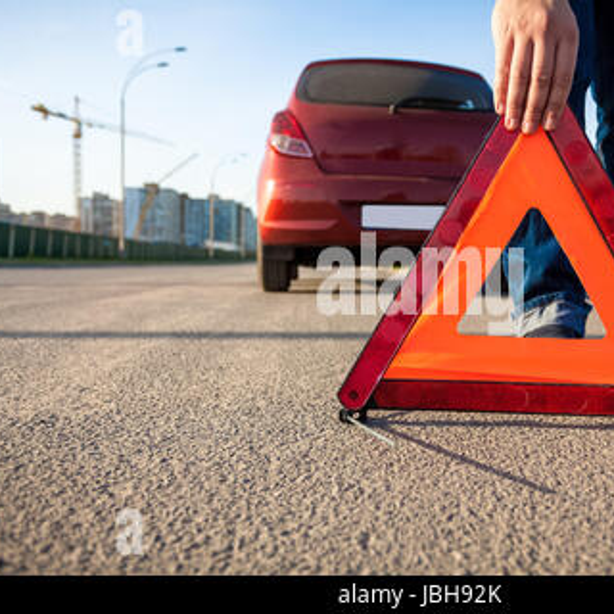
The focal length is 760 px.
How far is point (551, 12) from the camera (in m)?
2.194
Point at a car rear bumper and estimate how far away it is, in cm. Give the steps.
Pixel: (342, 208)
Edges: (259, 215), (449, 196)
Span in the image = √((449 − 259)² + (215 − 196)²) = 191 px
Physical span ≈ 116.0 cm
Depth = focal length × physical span / span in the image = 760 × 116.0 / 191 = 461.6 cm
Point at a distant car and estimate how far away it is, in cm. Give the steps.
Pixel: (365, 158)
Edges: (259, 240), (476, 73)
Span in the image = √((476 − 259)² + (240 − 73)²) = 274 px
Physical span ≈ 167.8 cm
Depth = focal length × physical span / span in the image = 760 × 167.8 / 274 = 465.4 cm
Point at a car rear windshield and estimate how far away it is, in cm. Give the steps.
Pixel: (394, 87)
Edges: (302, 81), (490, 93)
Span in the image = √((490 − 302)² + (93 − 81)²) = 188 px
Physical span ≈ 122.2 cm
Depth = focal length × physical span / span in the image = 760 × 122.2 / 188 = 494.0 cm
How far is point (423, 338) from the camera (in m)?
2.304
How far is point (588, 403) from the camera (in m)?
2.213
